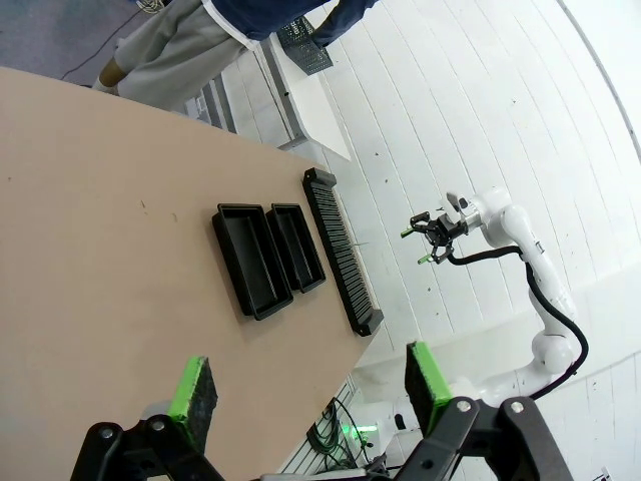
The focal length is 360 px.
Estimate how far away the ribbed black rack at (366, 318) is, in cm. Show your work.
Actual size: about 47.7 cm
Edges: (314, 168), (371, 332)
Size in the image = sqrt((371 - 314)^2 + (332 - 168)^2) = 174 px
Distance = focal length * actual size / size in the image = 360 * 47.7 / 174 = 98.7 cm
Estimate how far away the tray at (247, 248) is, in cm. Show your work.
Actual size: about 19.1 cm
Edges: (233, 204), (271, 314)
Size in the image = sqrt((271 - 233)^2 + (314 - 204)^2) = 116 px
Distance = focal length * actual size / size in the image = 360 * 19.1 / 116 = 59.3 cm
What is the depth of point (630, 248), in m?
1.560
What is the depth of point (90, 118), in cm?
37.8
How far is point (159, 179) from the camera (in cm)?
47.3
